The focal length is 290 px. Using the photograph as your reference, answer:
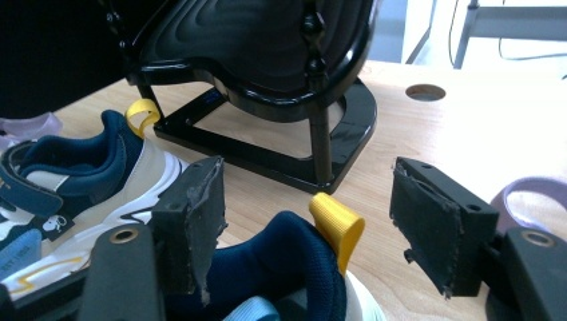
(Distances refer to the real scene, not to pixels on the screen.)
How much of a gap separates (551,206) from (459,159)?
78 mm

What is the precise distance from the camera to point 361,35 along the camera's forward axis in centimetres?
22.3

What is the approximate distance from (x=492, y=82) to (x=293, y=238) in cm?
40.5

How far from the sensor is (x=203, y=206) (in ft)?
0.262

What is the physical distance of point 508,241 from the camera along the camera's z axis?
2.42 inches

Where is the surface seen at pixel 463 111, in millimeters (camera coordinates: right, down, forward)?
(216, -57, 345)

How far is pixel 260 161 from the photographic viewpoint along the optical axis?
1.014 feet

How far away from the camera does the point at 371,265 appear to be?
215 millimetres

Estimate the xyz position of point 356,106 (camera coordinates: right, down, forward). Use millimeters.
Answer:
(92, -67, 363)

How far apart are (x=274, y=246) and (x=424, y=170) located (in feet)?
0.252

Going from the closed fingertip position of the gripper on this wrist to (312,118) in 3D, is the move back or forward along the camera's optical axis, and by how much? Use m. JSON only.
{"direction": "forward", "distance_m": 0.117}

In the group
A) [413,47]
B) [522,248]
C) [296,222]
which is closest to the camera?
[522,248]

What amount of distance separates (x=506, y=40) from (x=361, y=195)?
2.174 meters

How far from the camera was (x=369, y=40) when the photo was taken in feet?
0.748

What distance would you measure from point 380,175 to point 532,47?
2122 millimetres

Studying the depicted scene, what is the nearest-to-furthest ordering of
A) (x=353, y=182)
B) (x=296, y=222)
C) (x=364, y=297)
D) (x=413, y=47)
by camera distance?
(x=296, y=222), (x=364, y=297), (x=353, y=182), (x=413, y=47)

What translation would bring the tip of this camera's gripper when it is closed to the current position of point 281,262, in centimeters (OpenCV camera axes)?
(-0.9, 4.3, 2.7)

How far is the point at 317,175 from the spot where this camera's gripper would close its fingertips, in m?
0.157

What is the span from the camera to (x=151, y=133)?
0.408 m

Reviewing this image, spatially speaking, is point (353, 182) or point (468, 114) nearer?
point (353, 182)

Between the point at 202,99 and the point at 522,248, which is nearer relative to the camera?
the point at 522,248

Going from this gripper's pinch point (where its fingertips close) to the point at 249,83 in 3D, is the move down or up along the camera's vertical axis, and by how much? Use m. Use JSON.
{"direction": "up", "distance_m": 0.068}

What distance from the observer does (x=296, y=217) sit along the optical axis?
0.129m

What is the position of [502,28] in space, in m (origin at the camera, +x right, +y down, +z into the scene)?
(1.032, -0.616, 1.354)

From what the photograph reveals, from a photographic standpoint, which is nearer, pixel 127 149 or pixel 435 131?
pixel 127 149

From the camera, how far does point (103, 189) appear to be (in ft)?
0.745

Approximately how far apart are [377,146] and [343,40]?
0.438 feet
